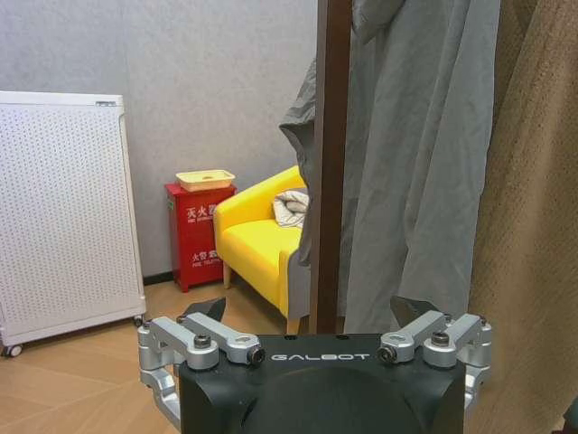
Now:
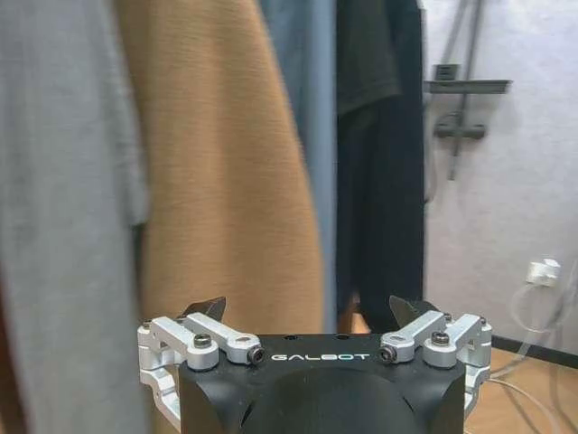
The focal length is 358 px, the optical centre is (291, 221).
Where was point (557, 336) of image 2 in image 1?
out of view
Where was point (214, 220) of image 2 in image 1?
[534, 226]
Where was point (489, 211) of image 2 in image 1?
out of view
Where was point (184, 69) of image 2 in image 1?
[547, 78]
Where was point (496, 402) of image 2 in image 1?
out of view
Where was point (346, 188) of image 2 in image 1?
hidden
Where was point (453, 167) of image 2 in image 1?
out of view
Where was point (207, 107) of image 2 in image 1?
[555, 115]
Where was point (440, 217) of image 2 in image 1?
hidden
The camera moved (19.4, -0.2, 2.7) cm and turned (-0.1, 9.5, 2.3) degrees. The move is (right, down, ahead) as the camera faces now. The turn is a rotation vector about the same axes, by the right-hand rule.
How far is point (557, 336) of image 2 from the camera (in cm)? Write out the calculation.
Same point in image 1: out of view, so can't triangulate
Estimated depth ≈ 146.5 cm
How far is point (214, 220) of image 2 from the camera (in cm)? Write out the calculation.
Same point in image 1: (534, 226)
Lens distortion: small
Corrected for the turn = (534, 226) rotated by (0.1, -9.5, -2.3) degrees = (455, 217)
Shift in x = 455 − 214 = 241 px
Pixels from centre = 455 − 291 = 164 px
Depth = (focal length × move right − pixels from centre × move ahead) ÷ shift = (358 × 19.4 − 164 × 2.7) ÷ 241 = (6945.2 − 442.8) ÷ 241 = 6502.4 ÷ 241 = 27.0 cm
